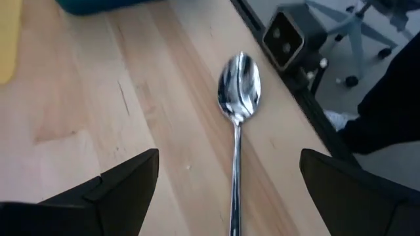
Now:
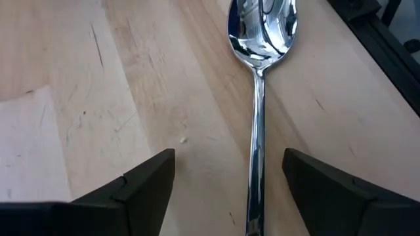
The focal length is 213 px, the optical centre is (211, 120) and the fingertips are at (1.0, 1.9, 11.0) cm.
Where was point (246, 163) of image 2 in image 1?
[229, 182]
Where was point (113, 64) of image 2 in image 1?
[137, 113]
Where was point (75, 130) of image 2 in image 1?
[111, 162]
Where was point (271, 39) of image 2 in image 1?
[244, 104]
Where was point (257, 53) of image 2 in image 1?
[236, 111]
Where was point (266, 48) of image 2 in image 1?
[241, 109]
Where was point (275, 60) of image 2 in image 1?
[247, 116]
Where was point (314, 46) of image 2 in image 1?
[272, 107]
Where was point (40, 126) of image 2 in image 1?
[83, 158]
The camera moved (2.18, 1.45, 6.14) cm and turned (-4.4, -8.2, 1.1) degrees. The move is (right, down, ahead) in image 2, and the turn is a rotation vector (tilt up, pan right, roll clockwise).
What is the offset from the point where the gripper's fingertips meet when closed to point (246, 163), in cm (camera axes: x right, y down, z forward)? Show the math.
Match in image 1: (229, 182)
Lens distortion: small
Without the rotation = (229, 182) rotated by (4.4, 8.2, -1.1) degrees = (261, 165)
Parallax in x = 261 − 246 = 15 px
Pixels from centre = 261 − 211 = 50 px
Depth = (focal length × move right − pixels from centre × move ahead) ÷ parallax = (213 × 2.18 − 50 × 6.14) ÷ 15 = (464.34 − 307) ÷ 15 = 157.34 ÷ 15 = 10.5 cm
Right of the camera = (x − centre x) × depth ÷ focal length = (246 − 211) × 10.5 ÷ 213 = 1.7 cm
Down from the camera = (y − centre y) × depth ÷ focal length = (163 − 120) × 10.5 ÷ 213 = 2.1 cm
From the fingertips = (right, down, depth) − fingertips = (1.7, 2.1, 10.5) − (1.0, 1.9, 11.0) = (0.7, 0.2, -0.5) cm
Between the fingers? yes
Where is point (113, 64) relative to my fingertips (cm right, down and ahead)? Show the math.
Match in image 1: (137, 113)
Lens distortion: small
Without the rotation = (137, 113) rotated by (4.4, 8.2, -1.1) degrees = (169, 98)
Parallax in x = 169 − 113 = 56 px
Pixels from centre = 169 − 211 = -42 px
Depth = (focal length × move right − pixels from centre × move ahead) ÷ parallax = (213 × 2.18 − (-42) × 6.14) ÷ 56 = (464.34 − (-257.88)) ÷ 56 = 722.22 ÷ 56 = 12.9 cm
Right of the camera = (x − centre x) × depth ÷ focal length = (113 − 211) × 12.9 ÷ 213 = -5.9 cm
Down from the camera = (y − centre y) × depth ÷ focal length = (64 − 120) × 12.9 ÷ 213 = -3.4 cm
From the fingertips = (right, down, depth) − fingertips = (-5.9, -3.4, 12.9) − (1.0, 1.9, 11.0) = (-6.9, -5.3, 1.9) cm
Between the fingers? no
